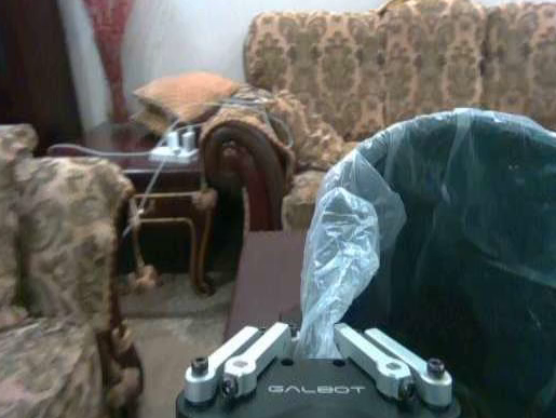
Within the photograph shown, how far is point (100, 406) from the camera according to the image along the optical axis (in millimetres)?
928

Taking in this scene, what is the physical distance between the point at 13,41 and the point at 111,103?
48.7cm

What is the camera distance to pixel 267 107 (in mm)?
1479

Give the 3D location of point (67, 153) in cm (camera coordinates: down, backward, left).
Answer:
(-19.5, -166.0, 98.8)

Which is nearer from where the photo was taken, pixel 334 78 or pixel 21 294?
pixel 21 294

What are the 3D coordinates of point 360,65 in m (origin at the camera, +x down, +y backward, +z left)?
(-0.570, -1.828, -0.433)

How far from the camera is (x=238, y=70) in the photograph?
2.16 m

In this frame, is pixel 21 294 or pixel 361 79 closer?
pixel 21 294

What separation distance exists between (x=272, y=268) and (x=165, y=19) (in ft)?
5.56

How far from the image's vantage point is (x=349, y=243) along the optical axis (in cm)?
20.2

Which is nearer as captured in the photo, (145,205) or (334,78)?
(145,205)

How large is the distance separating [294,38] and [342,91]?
327 millimetres

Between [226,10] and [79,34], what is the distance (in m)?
0.91

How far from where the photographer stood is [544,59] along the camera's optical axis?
1746 mm

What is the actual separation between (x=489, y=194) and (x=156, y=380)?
4.332 feet

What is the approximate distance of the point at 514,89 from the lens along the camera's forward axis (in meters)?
1.78

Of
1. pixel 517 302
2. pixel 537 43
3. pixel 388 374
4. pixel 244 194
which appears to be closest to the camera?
pixel 388 374

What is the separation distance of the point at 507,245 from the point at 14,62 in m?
2.27

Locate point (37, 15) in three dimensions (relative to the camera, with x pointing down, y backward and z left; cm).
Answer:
(-79.3, -192.7, 131.6)

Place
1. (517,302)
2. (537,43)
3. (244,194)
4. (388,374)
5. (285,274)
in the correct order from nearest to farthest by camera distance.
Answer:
(388,374)
(517,302)
(285,274)
(244,194)
(537,43)

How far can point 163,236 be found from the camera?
5.337ft

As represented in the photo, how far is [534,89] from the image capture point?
1.77m

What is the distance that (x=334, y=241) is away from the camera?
0.20 meters
